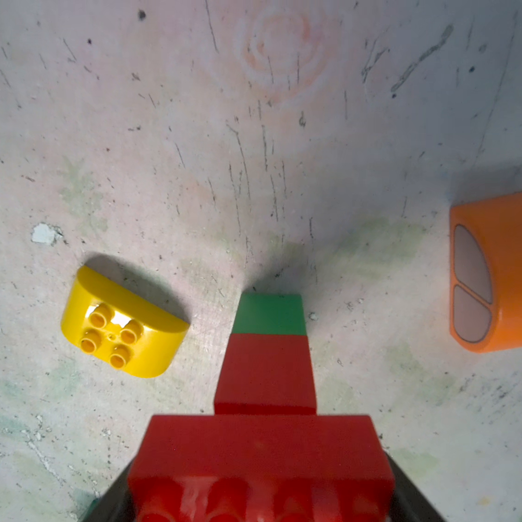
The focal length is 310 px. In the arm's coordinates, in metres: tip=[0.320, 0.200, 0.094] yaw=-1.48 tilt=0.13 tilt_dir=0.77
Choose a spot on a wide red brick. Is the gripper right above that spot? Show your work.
Wide red brick: pixel (261, 456)
Where the gripper would land: (266, 326)
Offset right in the picture ~ 0.003 m
Offset up in the picture ~ 0.024 m (measured parallel to the ground, though from here the point appears below the landing spot)
Picture right, in the arm's axes = (cos(yaw), sin(yaw)) = (cos(-1.48), sin(-1.48)) = (0.091, -0.996)
Picture up, in the arm's axes = (-sin(yaw), cos(yaw)) = (0.996, 0.091)
Move = offset right * picture right + offset up * picture up = 0.003 * (0.091, -0.996) + 0.024 * (0.996, 0.091) = (0.024, -0.001) m
Goal = tip + move = (0.320, 0.200) + (0.024, -0.001) = (0.344, 0.199) m
Distance to move = sqrt(0.024**2 + (-0.001)**2) = 0.024 m
Lined up (within 0.02 m)? 0.024 >= 0.02, so no
